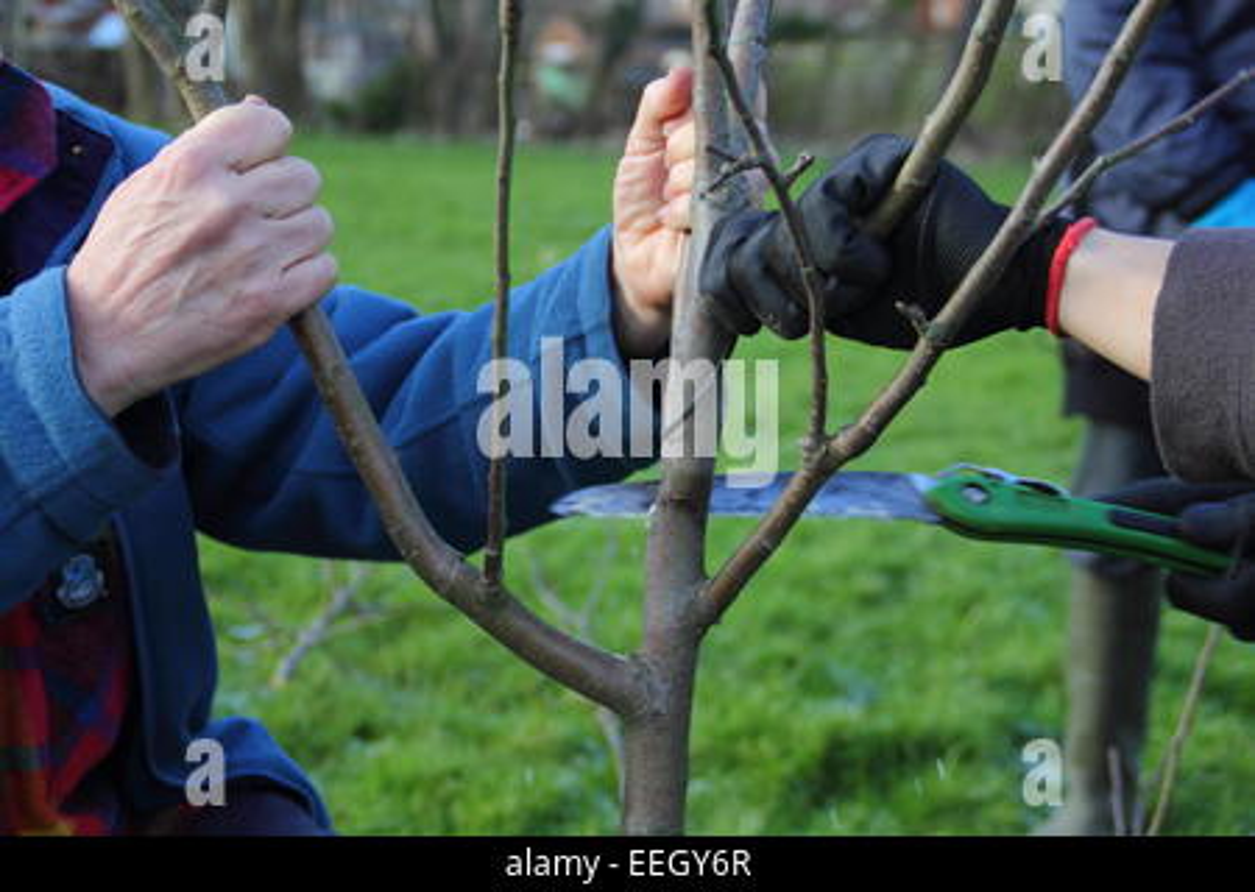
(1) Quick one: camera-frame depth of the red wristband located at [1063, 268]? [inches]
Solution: Around 49.3 in.
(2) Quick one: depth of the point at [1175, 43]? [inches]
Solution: Around 78.3 in.
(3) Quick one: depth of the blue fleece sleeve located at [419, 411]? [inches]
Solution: Around 57.8 in.
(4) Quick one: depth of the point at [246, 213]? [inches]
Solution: Around 47.9 in.
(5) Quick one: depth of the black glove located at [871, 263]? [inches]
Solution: Around 47.5 in.
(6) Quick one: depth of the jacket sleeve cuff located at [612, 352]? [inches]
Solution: Around 54.1 in.
